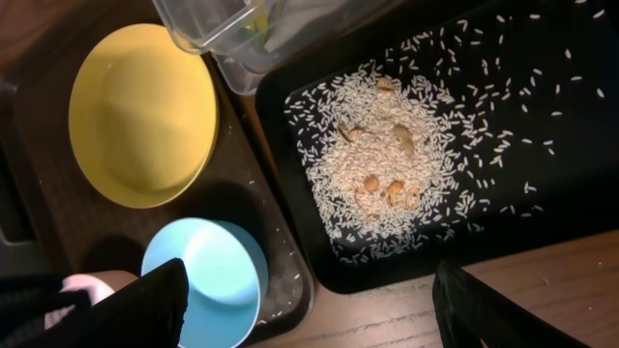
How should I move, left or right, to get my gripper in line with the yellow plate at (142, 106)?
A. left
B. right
A.
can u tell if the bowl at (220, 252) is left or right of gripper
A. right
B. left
B.
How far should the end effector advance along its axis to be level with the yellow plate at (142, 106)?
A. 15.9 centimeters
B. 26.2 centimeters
B.
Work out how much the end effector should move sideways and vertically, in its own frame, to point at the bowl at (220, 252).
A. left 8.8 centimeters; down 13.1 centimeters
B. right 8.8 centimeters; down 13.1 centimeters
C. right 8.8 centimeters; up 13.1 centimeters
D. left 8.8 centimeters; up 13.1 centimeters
A.
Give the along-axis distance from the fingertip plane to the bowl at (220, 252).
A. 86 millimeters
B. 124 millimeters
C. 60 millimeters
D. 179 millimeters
D.
